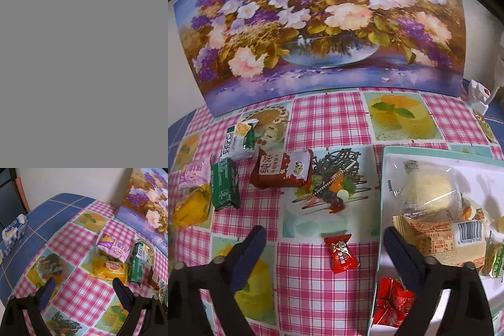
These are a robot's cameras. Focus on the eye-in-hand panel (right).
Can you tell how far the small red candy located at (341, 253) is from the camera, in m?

~0.145 m

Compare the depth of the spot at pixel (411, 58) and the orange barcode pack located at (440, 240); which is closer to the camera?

the orange barcode pack located at (440, 240)

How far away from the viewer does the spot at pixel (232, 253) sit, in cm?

~6.3 cm

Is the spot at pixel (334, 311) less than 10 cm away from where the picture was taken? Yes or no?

no

